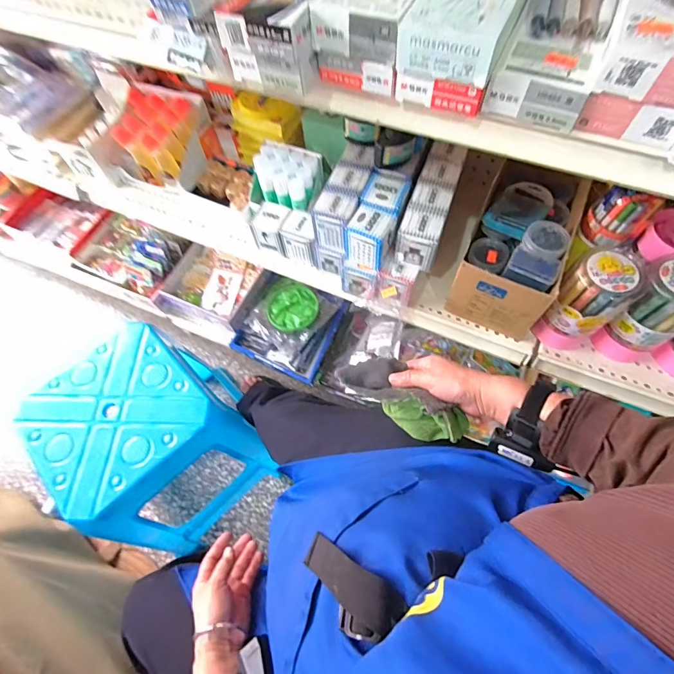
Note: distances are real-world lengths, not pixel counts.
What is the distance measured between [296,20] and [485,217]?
403 mm

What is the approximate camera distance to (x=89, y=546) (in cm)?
95.2

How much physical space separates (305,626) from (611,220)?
58.1cm

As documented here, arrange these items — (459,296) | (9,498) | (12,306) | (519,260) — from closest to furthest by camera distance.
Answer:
(519,260) → (459,296) → (9,498) → (12,306)

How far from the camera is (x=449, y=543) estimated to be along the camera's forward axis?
0.292m

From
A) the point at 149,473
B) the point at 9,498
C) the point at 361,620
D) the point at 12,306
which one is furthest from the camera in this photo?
the point at 12,306

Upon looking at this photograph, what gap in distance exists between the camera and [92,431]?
66.5cm

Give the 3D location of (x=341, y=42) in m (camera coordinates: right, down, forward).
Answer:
(0.003, -0.237, 0.307)

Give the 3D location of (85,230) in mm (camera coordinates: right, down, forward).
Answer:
(-828, -351, 1260)

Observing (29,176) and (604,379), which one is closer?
(604,379)

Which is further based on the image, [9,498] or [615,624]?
[9,498]

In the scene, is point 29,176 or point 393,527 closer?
point 393,527

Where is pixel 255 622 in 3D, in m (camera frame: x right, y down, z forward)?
(-0.101, 0.356, 0.476)

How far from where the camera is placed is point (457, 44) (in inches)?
10.62

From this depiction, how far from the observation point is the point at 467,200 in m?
0.722

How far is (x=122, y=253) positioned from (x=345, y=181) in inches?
35.66

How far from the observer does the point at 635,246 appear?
0.517 m

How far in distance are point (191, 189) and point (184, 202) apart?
0.028 m

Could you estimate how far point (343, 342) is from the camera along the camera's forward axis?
104.9cm

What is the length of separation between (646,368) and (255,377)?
3.037ft

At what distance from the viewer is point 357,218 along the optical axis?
1.740 ft

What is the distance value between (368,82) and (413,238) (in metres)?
0.219

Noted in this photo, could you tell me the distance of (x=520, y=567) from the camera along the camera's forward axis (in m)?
0.200
